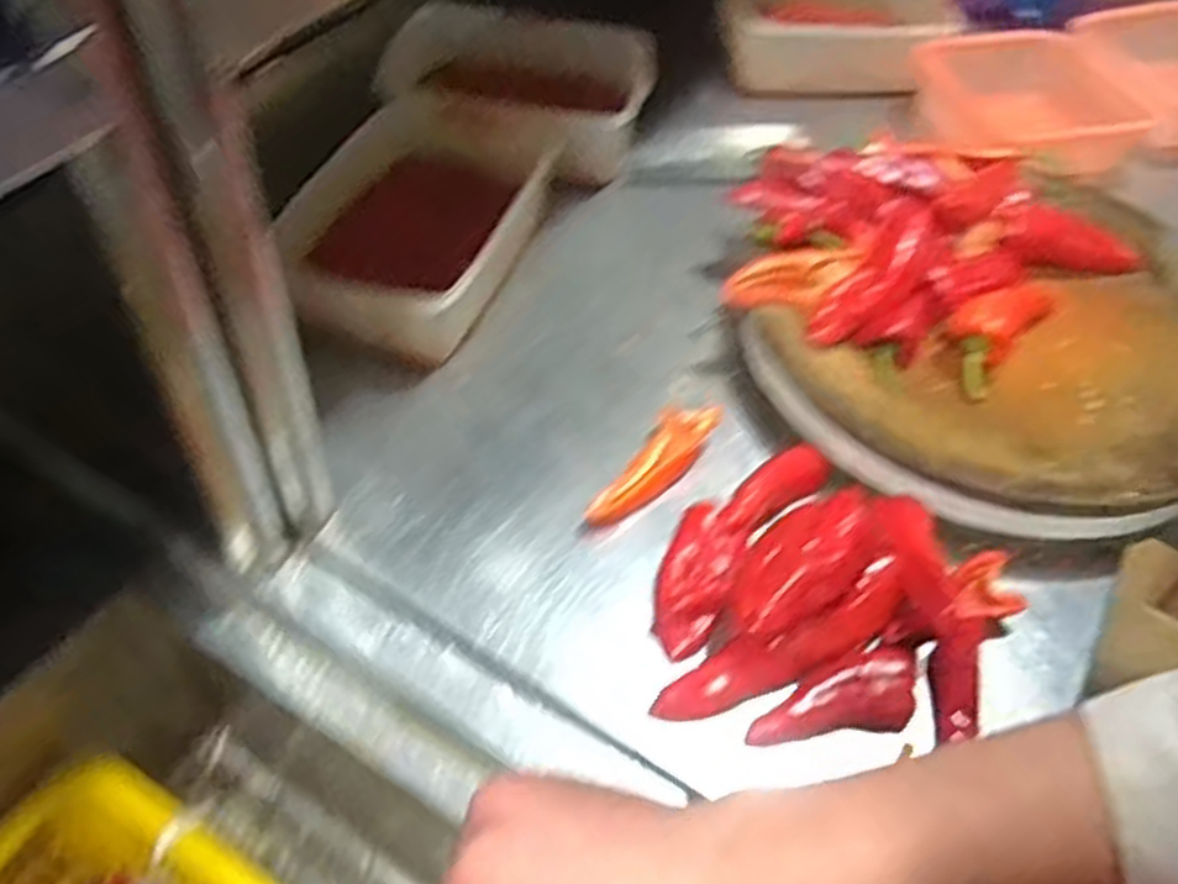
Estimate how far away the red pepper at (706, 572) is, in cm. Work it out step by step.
Edges: (719, 513), (662, 648)
Actual size ≈ 10.2 cm
Size in the image = √((719 - 662)² + (648 - 513)²) = 147 px
Focal length ≈ 960 px
Depth = focal length × actual size / size in the image = 960 × 10.2 / 147 = 66.6 cm
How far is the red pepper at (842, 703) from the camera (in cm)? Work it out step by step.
Edges: (751, 724), (915, 706)
Actual size ≈ 10.6 cm
Size in the image = √((915 - 751)² + (724 - 706)²) = 165 px
Depth = focal length × actual size / size in the image = 960 × 10.6 / 165 = 61.7 cm
